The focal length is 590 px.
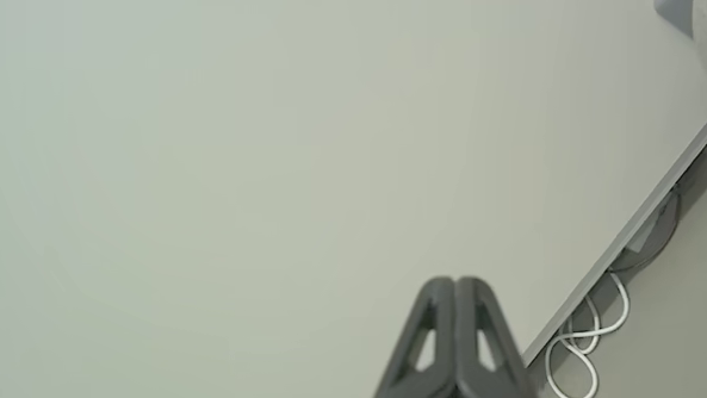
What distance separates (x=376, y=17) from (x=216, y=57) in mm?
185

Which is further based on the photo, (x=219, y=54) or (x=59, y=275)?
(x=59, y=275)

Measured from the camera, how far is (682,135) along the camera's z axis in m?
0.712

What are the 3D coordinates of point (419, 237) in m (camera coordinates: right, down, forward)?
(0.087, 0.052, 0.785)

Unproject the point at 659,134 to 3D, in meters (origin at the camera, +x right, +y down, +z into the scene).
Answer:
(0.392, -0.088, 0.712)

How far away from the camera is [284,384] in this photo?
89.1 centimetres

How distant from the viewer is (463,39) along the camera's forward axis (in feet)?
2.249

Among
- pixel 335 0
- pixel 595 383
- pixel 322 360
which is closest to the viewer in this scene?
pixel 335 0

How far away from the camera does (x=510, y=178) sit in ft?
2.447

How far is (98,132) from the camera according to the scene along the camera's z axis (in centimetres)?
75.2

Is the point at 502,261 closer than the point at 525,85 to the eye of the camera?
No

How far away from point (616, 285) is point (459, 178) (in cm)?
31.5

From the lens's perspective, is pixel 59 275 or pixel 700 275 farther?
pixel 59 275

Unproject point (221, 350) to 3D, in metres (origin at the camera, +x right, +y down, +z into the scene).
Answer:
(-0.191, 0.222, 0.871)

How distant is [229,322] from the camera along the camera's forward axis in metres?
0.850

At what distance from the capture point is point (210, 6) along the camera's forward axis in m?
0.690

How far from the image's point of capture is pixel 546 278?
0.800 meters

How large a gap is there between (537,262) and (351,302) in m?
0.269

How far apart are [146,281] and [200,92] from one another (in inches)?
10.82

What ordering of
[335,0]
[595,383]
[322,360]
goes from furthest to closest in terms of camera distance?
[322,360], [595,383], [335,0]

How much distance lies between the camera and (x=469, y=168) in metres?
0.744

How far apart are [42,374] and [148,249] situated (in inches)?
10.87

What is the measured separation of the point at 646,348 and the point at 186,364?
0.655 m
